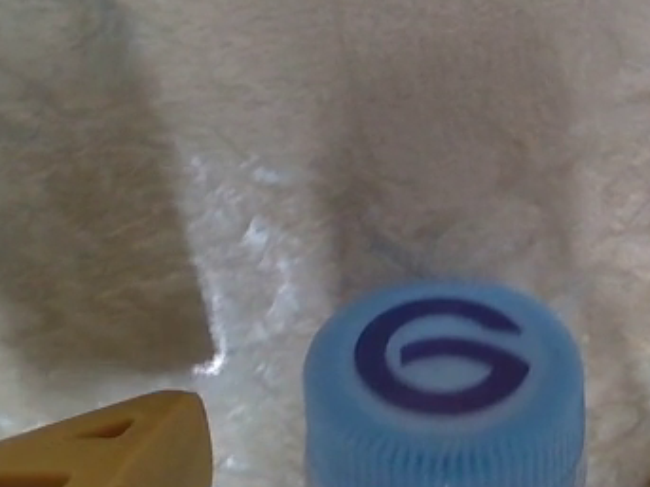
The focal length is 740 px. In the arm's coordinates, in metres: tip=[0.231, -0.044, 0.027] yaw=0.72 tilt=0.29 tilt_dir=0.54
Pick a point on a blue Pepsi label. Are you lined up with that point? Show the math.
Blue Pepsi label: pixel (497, 387)
Going straight down, the gripper lands at: (430, 416)
Offset right in the picture ≈ 0.002 m
Offset up in the picture ≈ 0.016 m
Picture right, in the arm's axes = (cos(yaw), sin(yaw)) = (cos(0.72), sin(0.72)) = (0.752, 0.659)
Picture up, in the arm's axes = (-sin(yaw), cos(yaw)) = (-0.659, 0.752)
Move = offset right × picture right + offset up × picture up = 0.002 × (0.752, 0.659) + 0.016 × (-0.659, 0.752) = (-0.009, 0.013) m
New position = tip + move = (0.231, -0.044) + (-0.009, 0.013) = (0.222, -0.031) m
Distance to move = √((-0.009)² + 0.013²) = 0.016 m
Lined up (within 0.02 m)? 0.016 < 0.02, so yes
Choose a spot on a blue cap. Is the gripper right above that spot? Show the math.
Blue cap: pixel (442, 383)
Going straight down, the gripper lands at: (430, 416)
Offset right in the picture ≈ -0.003 m
Offset up in the picture ≈ 0.017 m
Picture right, in the arm's axes = (cos(yaw), sin(yaw)) = (cos(0.72), sin(0.72)) = (0.752, 0.659)
Picture up, in the arm's axes = (-sin(yaw), cos(yaw)) = (-0.659, 0.752)
Move = offset right × picture right + offset up × picture up = -0.003 × (0.752, 0.659) + 0.017 × (-0.659, 0.752) = (-0.013, 0.011) m
New position = tip + move = (0.231, -0.044) + (-0.013, 0.011) = (0.218, -0.033) m
Distance to move = √((-0.013)² + 0.011²) = 0.017 m
Lined up (within 0.02 m)? 0.017 < 0.02, so yes
